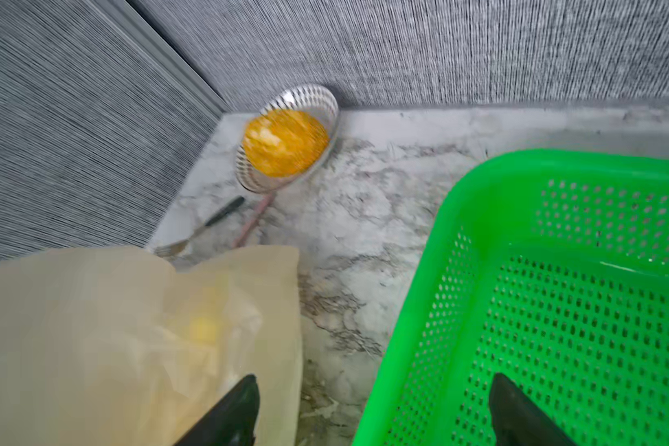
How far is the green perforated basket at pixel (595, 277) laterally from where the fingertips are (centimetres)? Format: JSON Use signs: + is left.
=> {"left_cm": -19.5}
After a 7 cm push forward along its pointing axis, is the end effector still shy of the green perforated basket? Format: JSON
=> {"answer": true}
